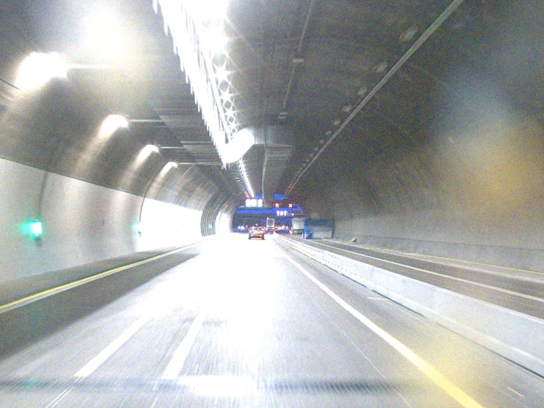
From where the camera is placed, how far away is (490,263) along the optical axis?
30.8 meters

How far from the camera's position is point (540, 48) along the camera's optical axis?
19.9m

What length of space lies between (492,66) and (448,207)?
1600 centimetres

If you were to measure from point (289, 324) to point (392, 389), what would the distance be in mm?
4935

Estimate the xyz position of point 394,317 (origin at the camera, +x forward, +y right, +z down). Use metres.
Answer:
(12.87, 2.17, 1.91)

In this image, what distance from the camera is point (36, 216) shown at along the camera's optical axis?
2163 cm

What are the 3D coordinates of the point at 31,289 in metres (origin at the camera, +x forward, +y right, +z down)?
(17.21, -5.75, 1.94)

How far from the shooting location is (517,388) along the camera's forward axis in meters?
7.03

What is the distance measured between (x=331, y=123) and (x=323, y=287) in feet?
86.7

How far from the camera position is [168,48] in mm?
15799

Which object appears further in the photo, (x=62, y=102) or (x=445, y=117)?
(x=445, y=117)

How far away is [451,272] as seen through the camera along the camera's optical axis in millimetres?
26502

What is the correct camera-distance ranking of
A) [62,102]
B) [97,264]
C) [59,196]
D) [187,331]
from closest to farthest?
[187,331] → [62,102] → [59,196] → [97,264]

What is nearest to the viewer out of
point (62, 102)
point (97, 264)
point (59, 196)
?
point (62, 102)

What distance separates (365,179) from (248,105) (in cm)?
2010

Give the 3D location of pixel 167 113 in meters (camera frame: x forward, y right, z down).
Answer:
(24.76, -3.55, -2.93)

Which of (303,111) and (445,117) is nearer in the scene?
(445,117)

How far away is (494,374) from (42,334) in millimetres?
6345

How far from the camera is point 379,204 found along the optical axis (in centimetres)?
5824

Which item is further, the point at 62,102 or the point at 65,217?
the point at 65,217

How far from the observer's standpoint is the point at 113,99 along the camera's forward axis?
23.5m

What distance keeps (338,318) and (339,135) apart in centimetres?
3620

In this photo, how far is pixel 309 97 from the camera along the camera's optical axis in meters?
38.7
